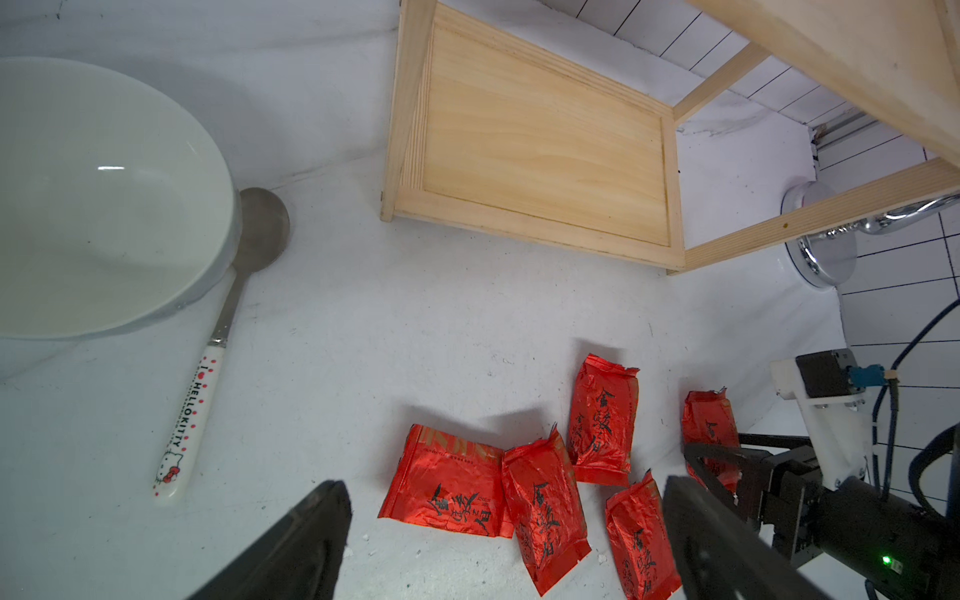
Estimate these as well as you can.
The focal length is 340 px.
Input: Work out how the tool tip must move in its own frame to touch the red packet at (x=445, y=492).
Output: Left 3.3 cm, down 11.9 cm and forward 8.3 cm
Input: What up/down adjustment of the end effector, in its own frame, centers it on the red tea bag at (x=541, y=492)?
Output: Down 13.1 cm
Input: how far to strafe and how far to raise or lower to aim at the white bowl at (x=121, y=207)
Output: Left 21.7 cm and up 4.5 cm
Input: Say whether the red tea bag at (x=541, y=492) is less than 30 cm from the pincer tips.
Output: Yes
